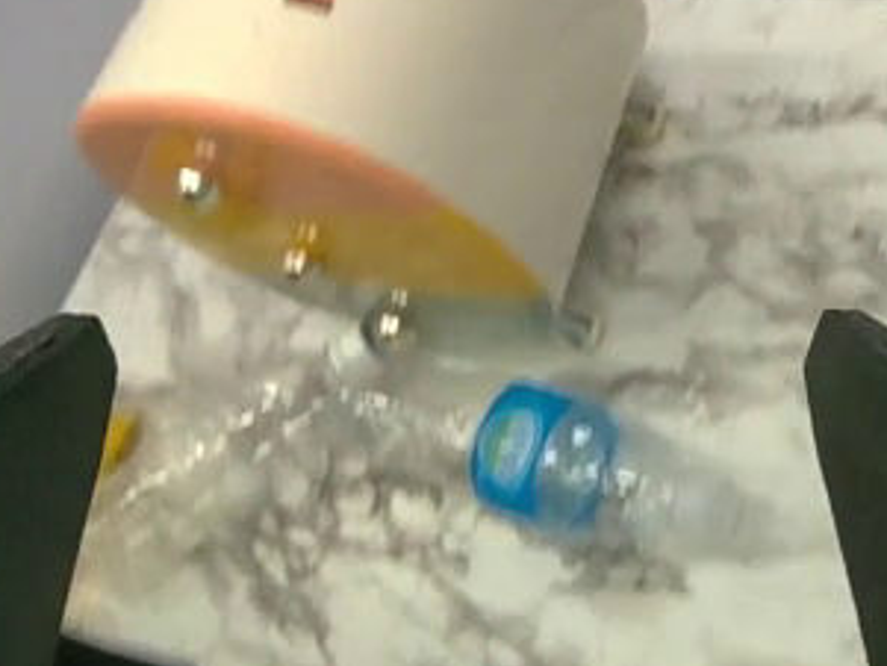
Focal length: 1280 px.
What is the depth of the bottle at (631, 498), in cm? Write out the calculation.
Real size ≈ 13.3 cm
Endpoints: (481, 424), (745, 555)
Size in pixels = sqrt((745 - 481)^2 + (555 - 424)^2) = 295 px
Depth = focal length * real size / size in pixels = 1280 * 13.3 / 295 = 57.7 cm
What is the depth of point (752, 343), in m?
0.619
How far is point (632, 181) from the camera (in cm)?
70.9
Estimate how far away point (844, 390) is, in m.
0.135
